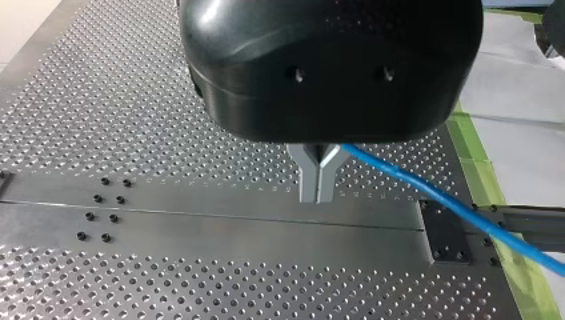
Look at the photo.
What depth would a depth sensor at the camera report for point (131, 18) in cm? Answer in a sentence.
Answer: The depth is 86.7 cm.
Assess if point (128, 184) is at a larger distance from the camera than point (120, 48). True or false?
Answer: false
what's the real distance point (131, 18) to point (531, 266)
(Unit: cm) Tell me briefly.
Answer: Close to 86.0 cm.
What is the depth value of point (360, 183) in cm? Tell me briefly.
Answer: Estimated at 60.7 cm.
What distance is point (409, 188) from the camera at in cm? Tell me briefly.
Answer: Roughly 60.7 cm from the viewpoint.
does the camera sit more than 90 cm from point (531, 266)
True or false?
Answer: false
